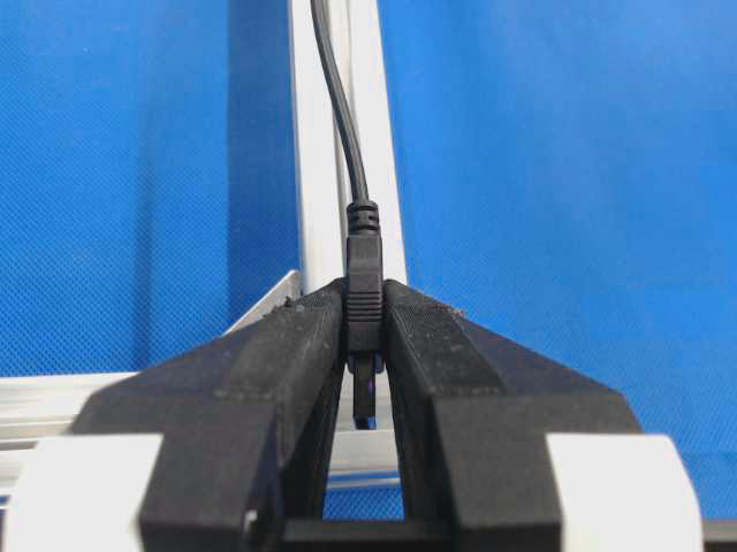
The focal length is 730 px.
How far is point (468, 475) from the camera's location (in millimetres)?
66

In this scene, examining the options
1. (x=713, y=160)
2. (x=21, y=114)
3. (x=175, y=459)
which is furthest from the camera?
(x=713, y=160)

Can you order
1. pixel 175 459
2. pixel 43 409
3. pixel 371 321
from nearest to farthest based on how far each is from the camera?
pixel 175 459 → pixel 371 321 → pixel 43 409

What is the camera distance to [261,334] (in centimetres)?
10.4

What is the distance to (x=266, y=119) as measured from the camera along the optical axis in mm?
264

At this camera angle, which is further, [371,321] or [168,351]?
[168,351]

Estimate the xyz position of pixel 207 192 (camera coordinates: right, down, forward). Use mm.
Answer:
(-50, -27, 249)

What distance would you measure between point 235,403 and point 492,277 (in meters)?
0.184

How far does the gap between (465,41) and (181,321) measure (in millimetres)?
160

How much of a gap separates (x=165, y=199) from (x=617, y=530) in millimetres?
208

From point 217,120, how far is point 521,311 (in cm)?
12.6

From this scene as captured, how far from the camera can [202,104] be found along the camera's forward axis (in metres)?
0.264

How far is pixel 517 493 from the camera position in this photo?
0.209 ft

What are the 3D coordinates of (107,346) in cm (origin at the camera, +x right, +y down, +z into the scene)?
(-7.5, 2.3, 22.1)

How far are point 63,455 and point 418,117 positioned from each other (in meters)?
0.226

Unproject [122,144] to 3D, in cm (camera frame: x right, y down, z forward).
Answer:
(-8.0, -4.4, 25.3)

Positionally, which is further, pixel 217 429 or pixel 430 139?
pixel 430 139

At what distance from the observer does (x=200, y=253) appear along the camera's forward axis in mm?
238

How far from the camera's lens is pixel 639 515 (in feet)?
0.202

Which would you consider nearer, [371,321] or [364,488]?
[371,321]

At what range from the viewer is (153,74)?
0.267 metres

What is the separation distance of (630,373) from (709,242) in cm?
6.5

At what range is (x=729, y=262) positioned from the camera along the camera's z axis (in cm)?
26.3
